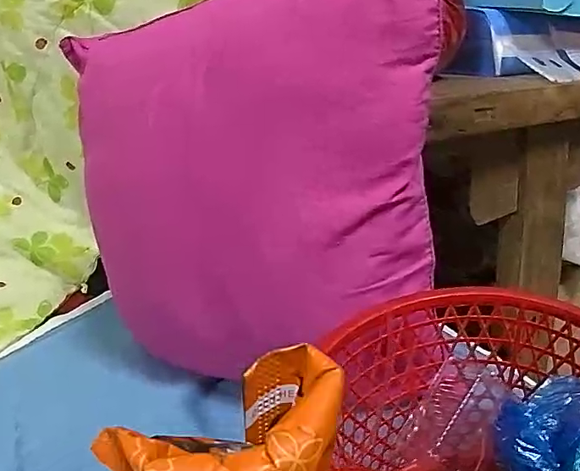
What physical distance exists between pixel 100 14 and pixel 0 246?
0.462m

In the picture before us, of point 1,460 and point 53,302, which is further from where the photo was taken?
point 53,302

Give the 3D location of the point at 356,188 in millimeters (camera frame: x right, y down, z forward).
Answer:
(44, -32, 347)

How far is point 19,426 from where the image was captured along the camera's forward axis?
1.711 ft

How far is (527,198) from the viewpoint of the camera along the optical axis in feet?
1.825

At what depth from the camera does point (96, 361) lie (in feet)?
2.042

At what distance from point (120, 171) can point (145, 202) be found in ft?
0.135

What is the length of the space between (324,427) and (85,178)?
47.1 cm

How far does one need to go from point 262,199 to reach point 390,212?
0.294 feet

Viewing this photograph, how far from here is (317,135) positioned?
0.345m

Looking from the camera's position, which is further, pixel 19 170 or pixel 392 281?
pixel 19 170

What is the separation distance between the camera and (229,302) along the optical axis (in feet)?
1.347

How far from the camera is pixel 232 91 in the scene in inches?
14.60

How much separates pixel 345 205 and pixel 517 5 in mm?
354

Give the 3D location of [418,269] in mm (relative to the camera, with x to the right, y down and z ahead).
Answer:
(96, 23, 381)

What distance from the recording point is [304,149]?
352mm

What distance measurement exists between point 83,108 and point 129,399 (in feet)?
1.031

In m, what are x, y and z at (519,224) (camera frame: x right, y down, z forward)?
(0.265, -0.024, 0.568)

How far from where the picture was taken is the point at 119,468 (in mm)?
77

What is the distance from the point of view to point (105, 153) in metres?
0.461

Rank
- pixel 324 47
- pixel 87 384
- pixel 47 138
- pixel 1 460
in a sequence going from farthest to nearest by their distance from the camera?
pixel 47 138 > pixel 87 384 > pixel 1 460 > pixel 324 47

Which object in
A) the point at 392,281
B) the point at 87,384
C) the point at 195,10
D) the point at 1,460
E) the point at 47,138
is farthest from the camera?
the point at 47,138
